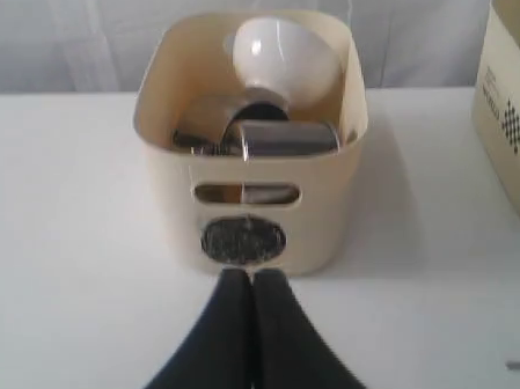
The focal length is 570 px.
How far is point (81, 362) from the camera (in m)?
0.43
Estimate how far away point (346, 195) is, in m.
0.44
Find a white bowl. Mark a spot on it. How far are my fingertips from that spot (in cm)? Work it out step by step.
Where the fingertips would meet: pixel (251, 310), depth ≈ 12.0 cm
White bowl: pixel (283, 57), depth ≈ 51.0 cm
Forward = object depth - fingertip depth = 51.0 - 12.0 = 39.0 cm
Right of the fingertips ≈ 3.4 cm
Down from the fingertips ≈ -12.2 cm
Distance = sqrt(forward^2 + right^2 + down^2) = sqrt(39.0^2 + 3.4^2 + (-12.2)^2) = 41.0 cm
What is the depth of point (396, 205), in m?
0.55
